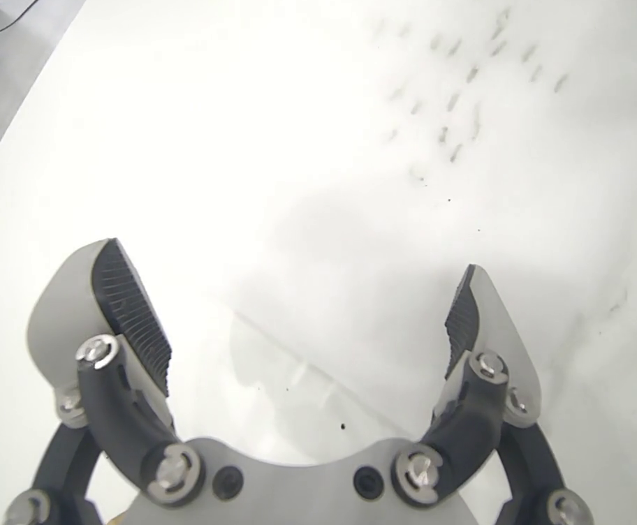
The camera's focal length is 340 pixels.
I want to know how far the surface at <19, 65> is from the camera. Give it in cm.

174.9 centimetres.

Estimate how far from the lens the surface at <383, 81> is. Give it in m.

0.159 metres.

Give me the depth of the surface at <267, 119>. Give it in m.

0.179 metres.

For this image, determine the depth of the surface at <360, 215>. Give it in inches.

6.1 inches.

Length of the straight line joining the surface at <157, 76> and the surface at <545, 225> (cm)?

24.2 centimetres.

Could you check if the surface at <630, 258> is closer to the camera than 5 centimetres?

No.

